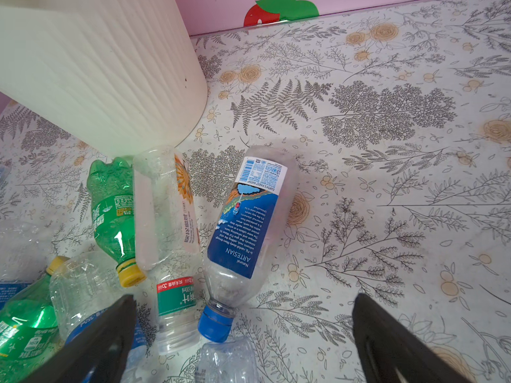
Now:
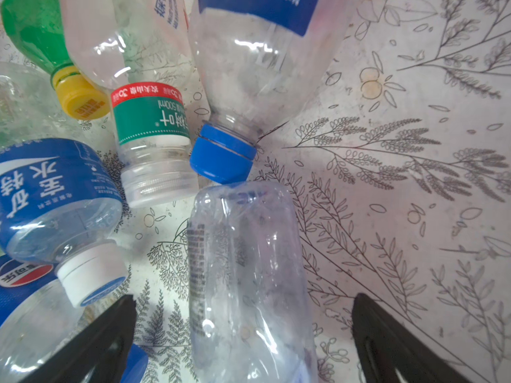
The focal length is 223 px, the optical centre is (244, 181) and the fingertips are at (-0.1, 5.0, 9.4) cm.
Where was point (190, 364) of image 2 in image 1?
out of view
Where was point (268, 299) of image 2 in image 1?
out of view
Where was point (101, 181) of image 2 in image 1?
[138, 333]
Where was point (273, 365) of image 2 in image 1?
out of view
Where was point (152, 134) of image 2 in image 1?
[177, 309]
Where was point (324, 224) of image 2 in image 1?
[274, 361]
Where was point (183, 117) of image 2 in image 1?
[194, 293]
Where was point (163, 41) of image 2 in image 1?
[186, 252]
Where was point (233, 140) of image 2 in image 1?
[220, 317]
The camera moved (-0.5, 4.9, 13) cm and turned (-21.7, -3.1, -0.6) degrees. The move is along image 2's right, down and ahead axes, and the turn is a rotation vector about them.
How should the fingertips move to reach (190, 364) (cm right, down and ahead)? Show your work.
Same point in image 1: out of view, so can't triangulate
Estimated depth ≈ 14.5 cm
Right of the camera ≈ -3.5 cm
Down from the camera ≈ 11.2 cm
From the fingertips = (right, down, depth) − fingertips = (-3.5, 11.2, 14.5) − (-0.1, 5.0, 9.4) = (-3.4, 6.2, 5.1) cm
If I closed now, would that point be between the fingertips? no
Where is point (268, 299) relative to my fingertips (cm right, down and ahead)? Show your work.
Same point in image 1: out of view, so can't triangulate
Estimated depth ≈ 9.0 cm
Right of the camera ≈ 1.0 cm
Down from the camera ≈ 4.5 cm
From the fingertips = (right, down, depth) − fingertips = (1.0, 4.5, 9.0) − (-0.1, 5.0, 9.4) = (1.1, -0.5, -0.4) cm
If I closed now, would that point be between the fingertips? yes
